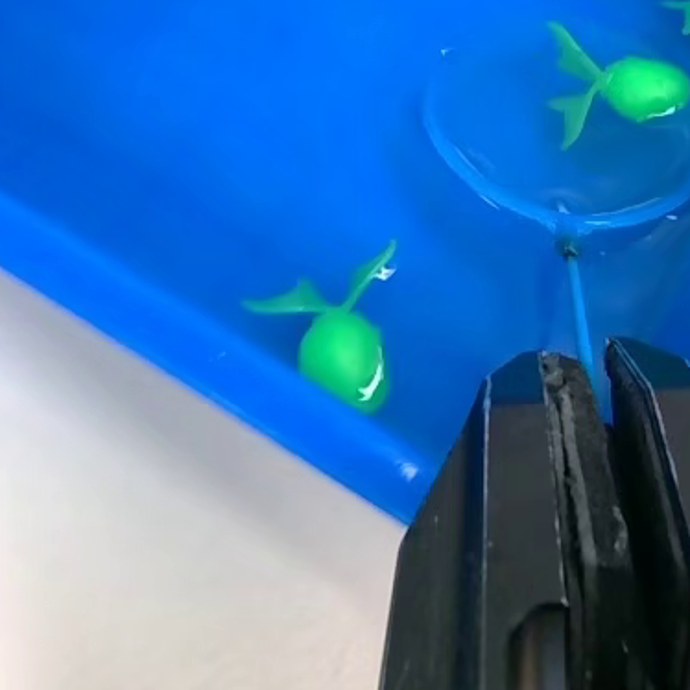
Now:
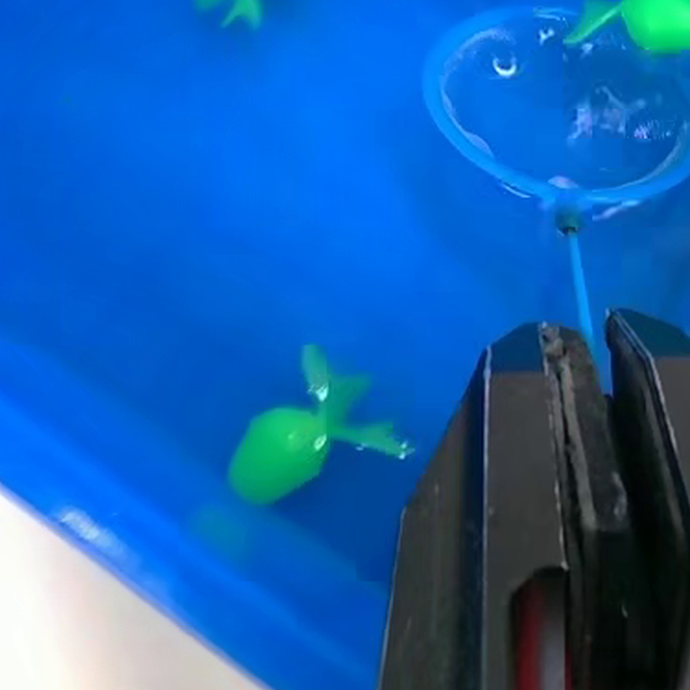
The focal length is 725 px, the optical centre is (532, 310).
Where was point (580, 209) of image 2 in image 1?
moved
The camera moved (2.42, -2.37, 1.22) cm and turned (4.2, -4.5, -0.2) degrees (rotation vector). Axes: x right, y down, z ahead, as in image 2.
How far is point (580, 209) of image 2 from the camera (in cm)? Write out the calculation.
Same point in image 1: it moved, so can't triangulate
Depth ≈ 18.1 cm
